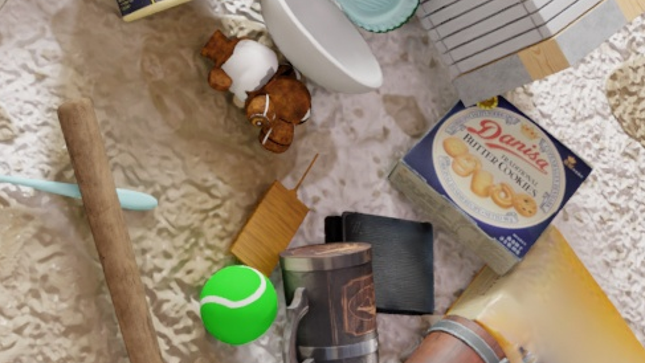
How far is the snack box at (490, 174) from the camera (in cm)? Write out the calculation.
Edges: (429, 130), (548, 226)
True size across the line of sight ≈ 14.8 cm
Size in the image = √((548 - 429)² + (226 - 130)²) = 153 px
Focal length ≈ 1220 px
Depth = focal length × true size / size in the image = 1220 × 14.8 / 153 = 118.0 cm
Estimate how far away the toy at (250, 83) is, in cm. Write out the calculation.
Edges: (207, 40), (293, 140)
True size across the line of sight ≈ 11.7 cm
Size in the image = √((293 - 207)² + (140 - 40)²) = 132 px
Depth = focal length × true size / size in the image = 1220 × 11.7 / 132 = 108.1 cm
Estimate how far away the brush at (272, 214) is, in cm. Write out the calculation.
Edges: (317, 155), (246, 265)
True size across the line of sight ≈ 11.6 cm
Size in the image = √((317 - 246)² + (265 - 155)²) = 131 px
Depth = focal length × true size / size in the image = 1220 × 11.6 / 131 = 108.0 cm
